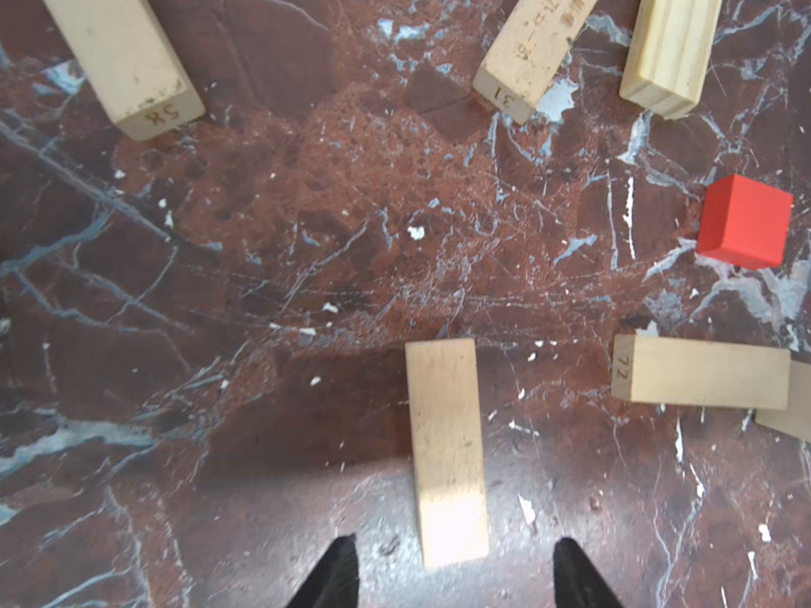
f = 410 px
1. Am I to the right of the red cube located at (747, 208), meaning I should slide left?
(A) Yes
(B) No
(B) No
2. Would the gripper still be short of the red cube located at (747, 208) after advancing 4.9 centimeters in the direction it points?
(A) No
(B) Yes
(B) Yes
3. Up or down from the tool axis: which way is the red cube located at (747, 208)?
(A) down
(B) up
(B) up
